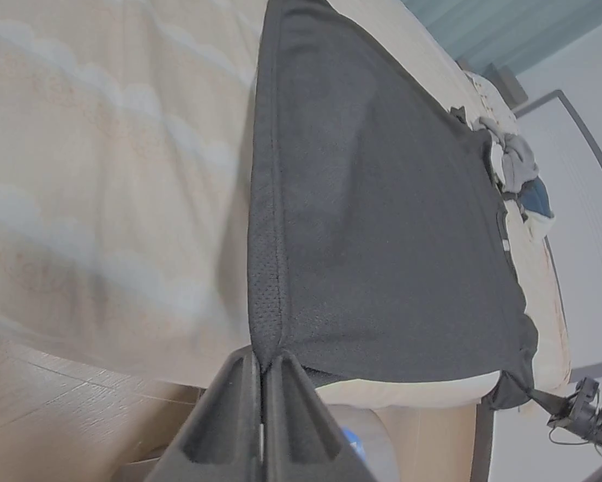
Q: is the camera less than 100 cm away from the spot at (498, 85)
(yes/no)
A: no
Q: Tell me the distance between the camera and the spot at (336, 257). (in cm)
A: approximately 16.8 cm
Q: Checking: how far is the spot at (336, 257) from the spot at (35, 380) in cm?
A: approximately 50.0 cm
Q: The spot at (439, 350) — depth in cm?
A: approximately 22.9 cm
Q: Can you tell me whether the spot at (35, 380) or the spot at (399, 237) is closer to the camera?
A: the spot at (399, 237)
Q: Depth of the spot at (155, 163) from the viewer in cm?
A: approximately 11.7 cm
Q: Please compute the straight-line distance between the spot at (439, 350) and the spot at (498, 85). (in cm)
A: approximately 203.7 cm
